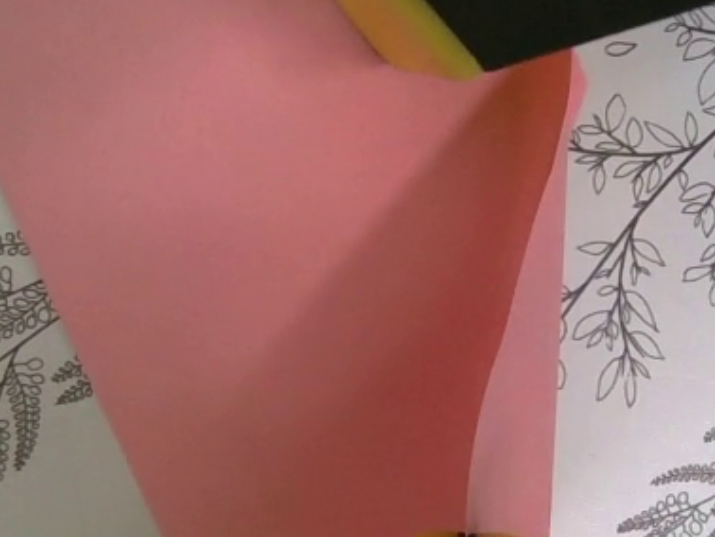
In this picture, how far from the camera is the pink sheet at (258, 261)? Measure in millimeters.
Approximately 123 mm.
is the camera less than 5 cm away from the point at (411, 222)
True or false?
False.
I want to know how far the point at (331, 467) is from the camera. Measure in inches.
Approximately 4.8 in.
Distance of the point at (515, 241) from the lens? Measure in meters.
Approximately 0.124 m.
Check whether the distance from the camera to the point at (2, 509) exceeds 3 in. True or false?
True.
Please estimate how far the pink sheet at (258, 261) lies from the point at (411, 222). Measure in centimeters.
Approximately 2.6 cm.
